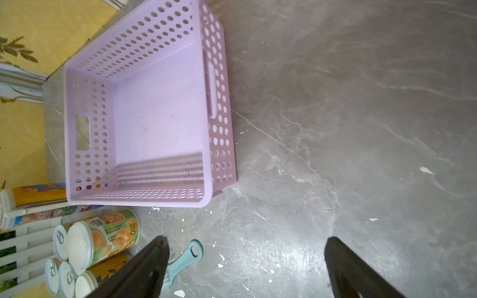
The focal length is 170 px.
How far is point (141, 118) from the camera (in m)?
0.36
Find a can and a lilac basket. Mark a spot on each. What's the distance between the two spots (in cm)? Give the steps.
Can: at (98, 237), depth ≈ 29.1 cm
Lilac basket: at (146, 81), depth ≈ 35.3 cm
Gap in the image plane ≈ 28.1 cm
Depth gap = 35.3 - 29.1 = 6.2 cm
Distance = √(gap in the image plane² + depth gap²) = √(28.1² + 6.2²) = 28.8 cm
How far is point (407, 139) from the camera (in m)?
0.17
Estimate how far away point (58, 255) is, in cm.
38.2
